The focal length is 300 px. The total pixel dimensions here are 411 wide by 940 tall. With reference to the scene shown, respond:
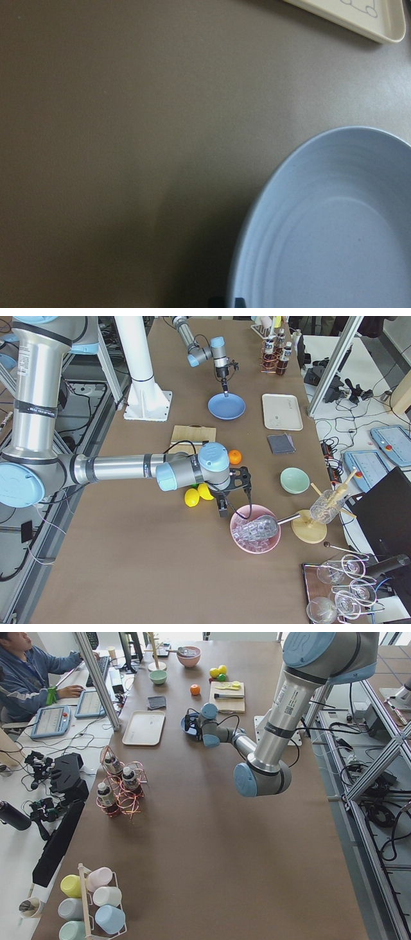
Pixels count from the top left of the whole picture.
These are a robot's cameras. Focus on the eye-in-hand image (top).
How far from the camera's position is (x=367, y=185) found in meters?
0.215

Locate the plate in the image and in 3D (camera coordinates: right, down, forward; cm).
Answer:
[333, 237], at (8.7, 5.6, 20.4)

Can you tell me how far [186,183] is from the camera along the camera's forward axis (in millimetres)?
184

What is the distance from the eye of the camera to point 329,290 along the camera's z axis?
196 mm

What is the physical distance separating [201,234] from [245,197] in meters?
0.040

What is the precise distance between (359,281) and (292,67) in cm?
16.8

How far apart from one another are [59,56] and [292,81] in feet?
0.557

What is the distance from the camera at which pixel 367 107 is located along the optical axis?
277 millimetres

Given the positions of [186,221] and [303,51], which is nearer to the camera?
[186,221]

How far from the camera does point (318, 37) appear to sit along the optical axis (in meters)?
0.266

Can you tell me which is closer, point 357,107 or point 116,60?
point 116,60

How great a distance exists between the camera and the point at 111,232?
160 millimetres

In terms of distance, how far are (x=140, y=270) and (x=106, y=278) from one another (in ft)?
0.059

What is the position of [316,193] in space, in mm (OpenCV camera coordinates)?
(73, 25, 197)

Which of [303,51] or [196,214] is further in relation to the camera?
[303,51]

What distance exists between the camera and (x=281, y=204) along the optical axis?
0.588 ft

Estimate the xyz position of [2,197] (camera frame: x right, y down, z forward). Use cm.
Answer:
(-9.7, 2.0, 14.2)

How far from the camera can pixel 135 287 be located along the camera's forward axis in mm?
160
